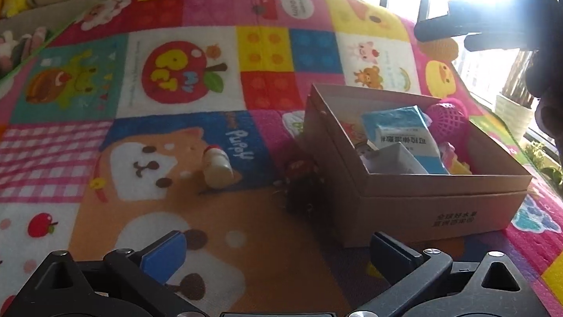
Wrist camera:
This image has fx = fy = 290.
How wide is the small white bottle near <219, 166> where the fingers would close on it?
26 mm
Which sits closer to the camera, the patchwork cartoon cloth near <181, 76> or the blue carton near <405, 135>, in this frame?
the blue carton
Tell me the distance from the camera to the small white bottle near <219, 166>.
260 mm
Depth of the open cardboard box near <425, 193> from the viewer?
195 mm
